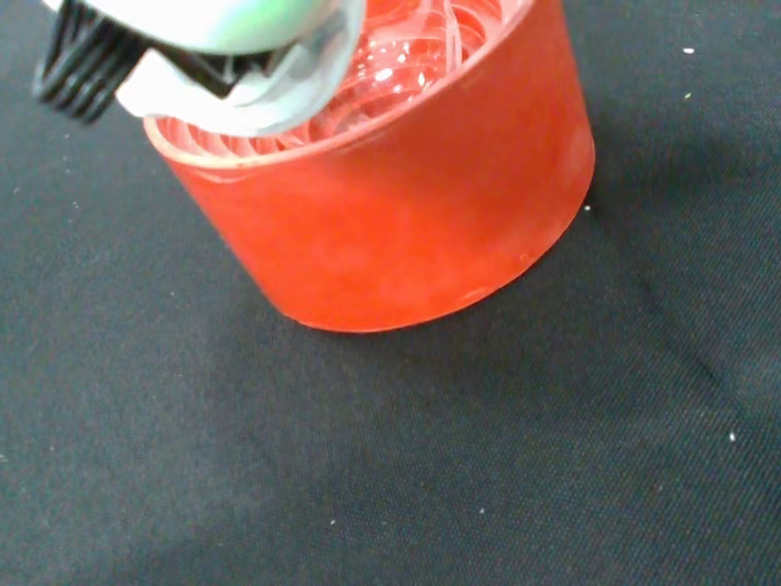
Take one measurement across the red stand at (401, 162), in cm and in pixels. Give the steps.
Actual size ≈ 8.4 cm
Edges: (235, 251), (576, 69)
Size in the image = √((576 - 235)² + (251 - 69)²) = 387 px
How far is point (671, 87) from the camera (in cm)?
18.6
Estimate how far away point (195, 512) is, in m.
0.155
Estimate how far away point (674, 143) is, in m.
0.173
